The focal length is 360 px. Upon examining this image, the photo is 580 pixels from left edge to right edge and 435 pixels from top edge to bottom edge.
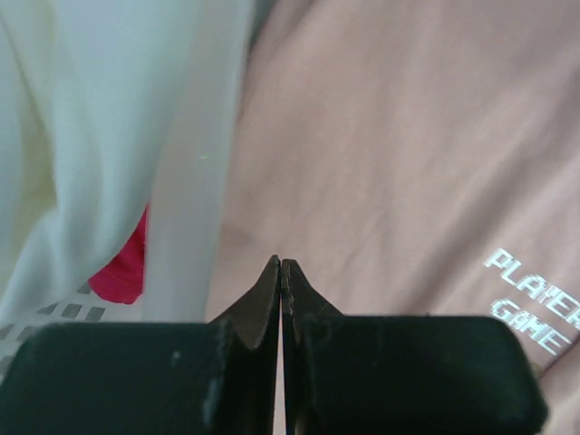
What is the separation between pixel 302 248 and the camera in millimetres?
185

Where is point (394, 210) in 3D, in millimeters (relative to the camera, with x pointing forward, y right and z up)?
(179, 52, 4)

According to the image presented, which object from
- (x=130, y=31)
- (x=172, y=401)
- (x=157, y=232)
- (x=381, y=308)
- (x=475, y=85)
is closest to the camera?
(x=172, y=401)

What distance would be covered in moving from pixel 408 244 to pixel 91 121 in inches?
6.36

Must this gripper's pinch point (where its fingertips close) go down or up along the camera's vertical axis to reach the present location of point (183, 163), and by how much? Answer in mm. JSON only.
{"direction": "up", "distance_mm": 44}

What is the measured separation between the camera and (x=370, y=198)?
17.7 cm

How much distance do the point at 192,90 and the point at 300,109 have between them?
47mm

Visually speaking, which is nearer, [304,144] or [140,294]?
[304,144]

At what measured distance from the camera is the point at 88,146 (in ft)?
0.513

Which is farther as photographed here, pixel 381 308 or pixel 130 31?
pixel 381 308

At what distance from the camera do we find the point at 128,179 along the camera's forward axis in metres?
0.163

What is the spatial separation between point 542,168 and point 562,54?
0.051 meters

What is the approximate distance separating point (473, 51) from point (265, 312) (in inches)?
5.68

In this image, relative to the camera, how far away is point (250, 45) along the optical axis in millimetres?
148

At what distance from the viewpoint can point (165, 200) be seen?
0.566ft

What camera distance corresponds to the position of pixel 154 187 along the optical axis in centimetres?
17.0

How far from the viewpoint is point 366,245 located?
186mm

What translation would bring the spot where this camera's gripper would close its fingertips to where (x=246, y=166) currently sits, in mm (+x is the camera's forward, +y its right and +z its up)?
(18, -18, 43)

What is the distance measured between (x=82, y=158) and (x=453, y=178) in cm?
17.5

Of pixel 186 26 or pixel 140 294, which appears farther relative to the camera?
pixel 140 294

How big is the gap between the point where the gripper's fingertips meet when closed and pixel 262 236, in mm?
35

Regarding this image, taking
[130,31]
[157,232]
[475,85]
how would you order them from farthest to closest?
[157,232] > [475,85] > [130,31]

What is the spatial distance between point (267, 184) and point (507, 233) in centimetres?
12.9

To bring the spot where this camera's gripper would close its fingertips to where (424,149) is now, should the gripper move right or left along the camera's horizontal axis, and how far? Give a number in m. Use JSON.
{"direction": "right", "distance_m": 0.067}

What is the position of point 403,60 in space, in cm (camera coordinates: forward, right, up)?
(15.3, 4.9, 6.9)

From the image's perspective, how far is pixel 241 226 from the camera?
179mm

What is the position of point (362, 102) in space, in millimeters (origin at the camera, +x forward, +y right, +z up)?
(159, 32, 52)
